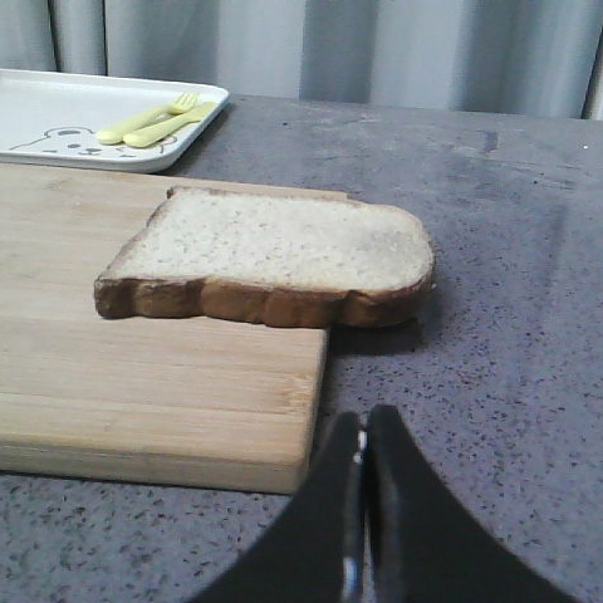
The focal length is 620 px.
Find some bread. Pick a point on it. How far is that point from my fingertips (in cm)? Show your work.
Where the fingertips would meet: at (376, 456), depth ≈ 11.7 cm
Bread: at (278, 258), depth ≈ 27.3 cm
Forward = object depth - fingertip depth = 27.3 - 11.7 = 15.6 cm
Right of the fingertips ≈ -3.9 cm
Down from the fingertips ≈ -4.5 cm
Total distance = sqrt(forward^2 + right^2 + down^2) = sqrt(15.6^2 + (-3.9)^2 + (-4.5)^2) = 16.7 cm
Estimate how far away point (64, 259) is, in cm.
29.5
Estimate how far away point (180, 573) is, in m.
0.172
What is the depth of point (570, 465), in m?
0.217
